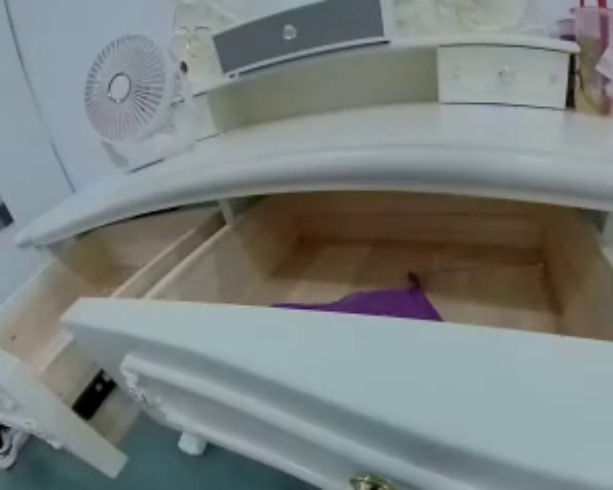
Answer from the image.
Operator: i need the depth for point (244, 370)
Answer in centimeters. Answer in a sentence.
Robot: Point (244, 370) lies at roughly 11.0 centimeters from the camera.
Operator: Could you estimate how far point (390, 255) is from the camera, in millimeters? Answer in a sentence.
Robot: The depth of point (390, 255) is 335 millimeters.
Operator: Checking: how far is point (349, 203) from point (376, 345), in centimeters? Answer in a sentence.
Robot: The distance from point (349, 203) to point (376, 345) is 27.9 centimeters.
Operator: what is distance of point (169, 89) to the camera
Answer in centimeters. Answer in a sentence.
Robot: Relative to the camera, point (169, 89) sits at a depth of 40.3 centimeters.
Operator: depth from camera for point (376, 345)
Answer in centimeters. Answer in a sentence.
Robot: From where the picture was taken, point (376, 345) is about 10.1 centimeters away.
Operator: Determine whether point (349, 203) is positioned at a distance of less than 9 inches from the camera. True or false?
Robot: False
